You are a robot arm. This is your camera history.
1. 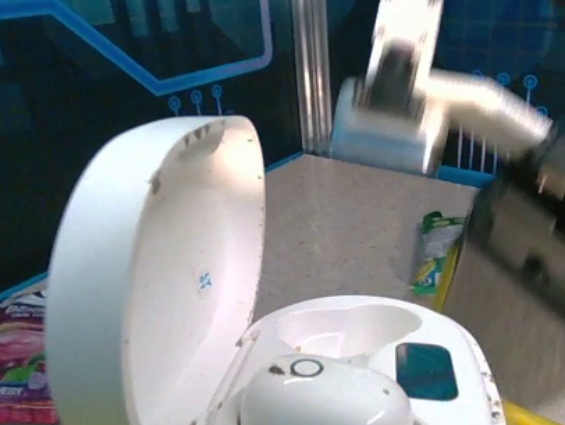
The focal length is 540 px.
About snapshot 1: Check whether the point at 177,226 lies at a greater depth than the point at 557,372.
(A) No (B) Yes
(A) No
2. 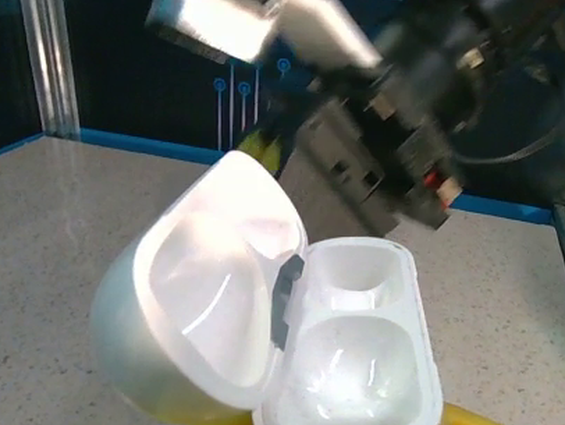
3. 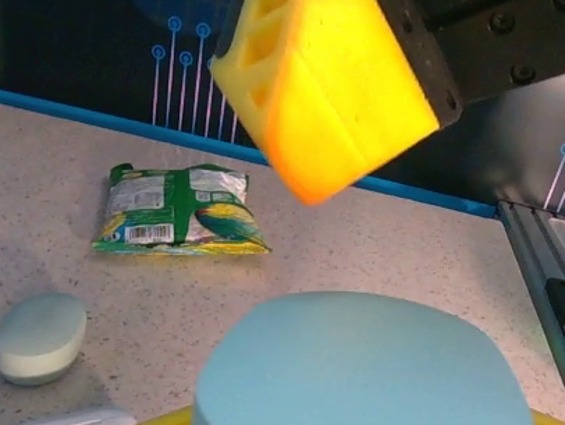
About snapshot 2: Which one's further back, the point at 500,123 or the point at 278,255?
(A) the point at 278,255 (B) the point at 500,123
(B) the point at 500,123
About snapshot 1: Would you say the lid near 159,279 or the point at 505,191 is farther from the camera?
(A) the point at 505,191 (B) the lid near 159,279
(A) the point at 505,191
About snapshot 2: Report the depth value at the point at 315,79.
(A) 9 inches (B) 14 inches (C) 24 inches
(A) 9 inches
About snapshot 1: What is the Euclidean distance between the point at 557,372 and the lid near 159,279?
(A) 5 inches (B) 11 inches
(A) 5 inches
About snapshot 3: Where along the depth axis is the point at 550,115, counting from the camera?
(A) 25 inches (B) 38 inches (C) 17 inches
(A) 25 inches
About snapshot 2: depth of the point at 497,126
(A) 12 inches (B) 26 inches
(B) 26 inches
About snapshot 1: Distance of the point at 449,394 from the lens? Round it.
3 inches
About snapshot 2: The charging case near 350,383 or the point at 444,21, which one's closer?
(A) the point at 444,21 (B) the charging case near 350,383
(B) the charging case near 350,383
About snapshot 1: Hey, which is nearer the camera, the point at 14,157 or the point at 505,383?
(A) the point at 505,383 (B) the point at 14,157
(A) the point at 505,383
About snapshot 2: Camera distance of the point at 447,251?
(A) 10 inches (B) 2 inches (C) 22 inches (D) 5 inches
(C) 22 inches
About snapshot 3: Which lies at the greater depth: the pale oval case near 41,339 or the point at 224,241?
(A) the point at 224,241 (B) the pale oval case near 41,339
(A) the point at 224,241
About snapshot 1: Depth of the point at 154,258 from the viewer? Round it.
3 inches
